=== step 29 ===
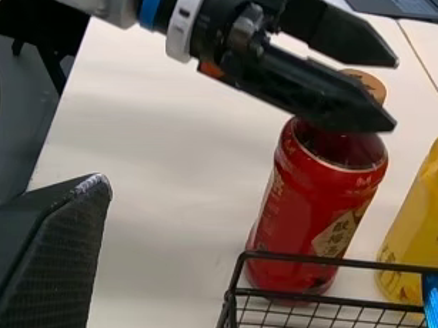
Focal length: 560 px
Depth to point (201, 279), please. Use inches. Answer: 14.9 inches
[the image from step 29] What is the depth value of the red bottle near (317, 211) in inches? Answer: 12.3 inches
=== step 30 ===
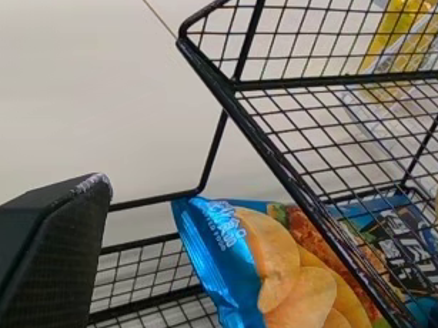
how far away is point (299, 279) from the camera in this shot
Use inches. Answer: 11.8 inches
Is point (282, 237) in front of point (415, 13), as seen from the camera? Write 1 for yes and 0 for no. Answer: 1
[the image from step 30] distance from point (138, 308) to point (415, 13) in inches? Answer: 14.4 inches
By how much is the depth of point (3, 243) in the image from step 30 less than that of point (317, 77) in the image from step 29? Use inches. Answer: 7.8 inches
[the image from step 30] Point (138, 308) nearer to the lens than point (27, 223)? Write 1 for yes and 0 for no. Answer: 0
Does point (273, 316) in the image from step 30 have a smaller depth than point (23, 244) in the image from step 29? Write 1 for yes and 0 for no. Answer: 0
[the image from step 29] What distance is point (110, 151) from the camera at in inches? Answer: 17.9 inches
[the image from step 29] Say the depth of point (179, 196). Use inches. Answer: 16.9 inches
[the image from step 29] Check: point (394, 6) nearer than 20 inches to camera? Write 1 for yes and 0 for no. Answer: 0
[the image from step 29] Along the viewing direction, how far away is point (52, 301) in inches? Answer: 3.0 inches
